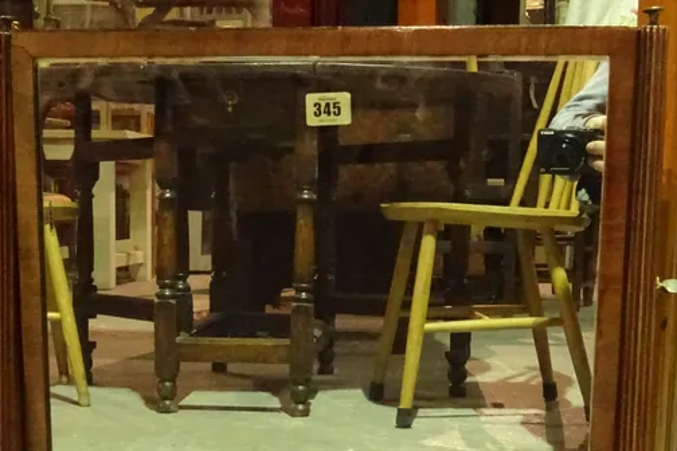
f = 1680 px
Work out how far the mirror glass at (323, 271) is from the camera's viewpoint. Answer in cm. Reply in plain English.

It's 132 cm away.

